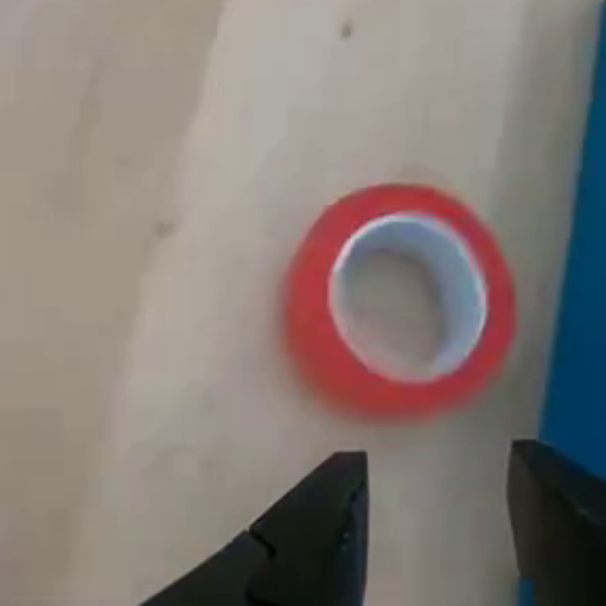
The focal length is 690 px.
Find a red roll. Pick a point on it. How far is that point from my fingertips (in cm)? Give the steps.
Where the fingertips would meet: at (436, 467), depth ≈ 10.9 cm
Red roll: at (406, 220), depth ≈ 18.2 cm
Forward = object depth - fingertip depth = 18.2 - 10.9 = 7.3 cm
Right of the fingertips ≈ -0.1 cm
Down from the fingertips ≈ -5.3 cm
Distance = sqrt(forward^2 + right^2 + down^2) = sqrt(7.3^2 + (-0.1)^2 + (-5.3)^2) = 9.0 cm
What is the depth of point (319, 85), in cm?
20.5
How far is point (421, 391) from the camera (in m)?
0.176
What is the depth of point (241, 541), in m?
0.071
